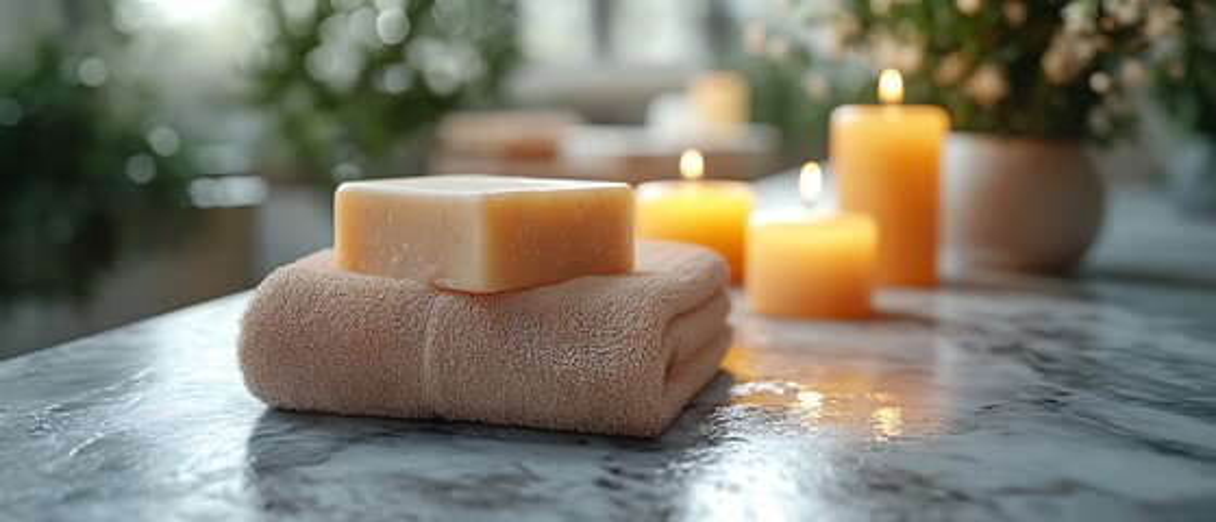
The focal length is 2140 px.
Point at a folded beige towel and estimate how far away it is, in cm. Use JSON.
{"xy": [492, 346], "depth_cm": 67.6}
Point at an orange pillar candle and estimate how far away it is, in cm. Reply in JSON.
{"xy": [892, 177], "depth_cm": 98.3}
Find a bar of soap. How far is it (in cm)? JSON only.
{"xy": [484, 231], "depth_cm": 66.7}
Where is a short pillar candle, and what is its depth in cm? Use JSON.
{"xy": [810, 259], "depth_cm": 90.2}
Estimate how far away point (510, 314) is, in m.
0.680
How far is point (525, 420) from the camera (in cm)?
68.1
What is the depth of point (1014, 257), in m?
1.036
